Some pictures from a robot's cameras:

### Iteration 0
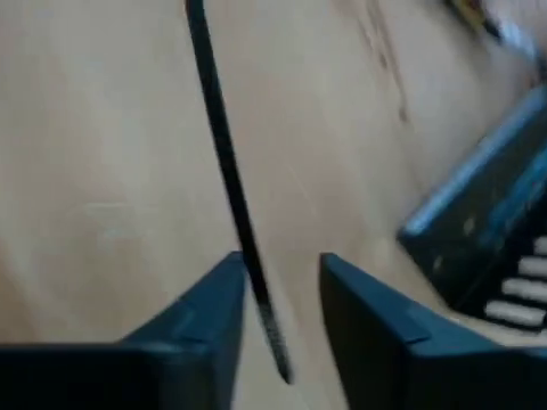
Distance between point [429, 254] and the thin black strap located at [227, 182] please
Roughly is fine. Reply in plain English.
Approximately 10cm.

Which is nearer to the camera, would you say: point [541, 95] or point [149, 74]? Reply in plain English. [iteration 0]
Pretty sure it's point [149, 74].


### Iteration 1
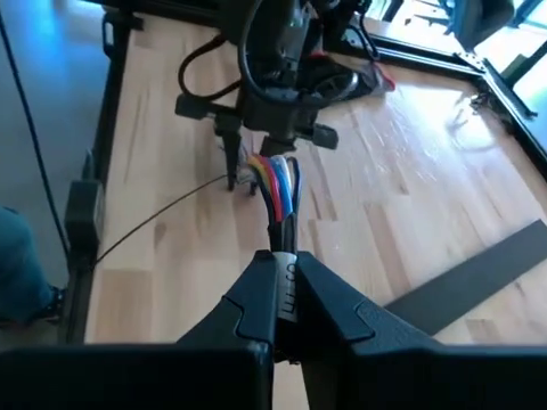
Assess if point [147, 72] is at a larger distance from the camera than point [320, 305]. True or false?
True

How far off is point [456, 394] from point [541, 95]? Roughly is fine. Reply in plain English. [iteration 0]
My estimate is 20cm.

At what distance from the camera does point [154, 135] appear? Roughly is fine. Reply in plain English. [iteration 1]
I'd say 46cm.

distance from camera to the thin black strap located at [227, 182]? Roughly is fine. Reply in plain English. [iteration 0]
It's about 15cm away.

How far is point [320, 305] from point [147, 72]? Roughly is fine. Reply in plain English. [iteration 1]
Straight line: 53cm.

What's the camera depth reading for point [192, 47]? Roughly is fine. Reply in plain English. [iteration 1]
That's 59cm.

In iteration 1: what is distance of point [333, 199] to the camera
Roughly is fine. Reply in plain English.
It's 49cm away.

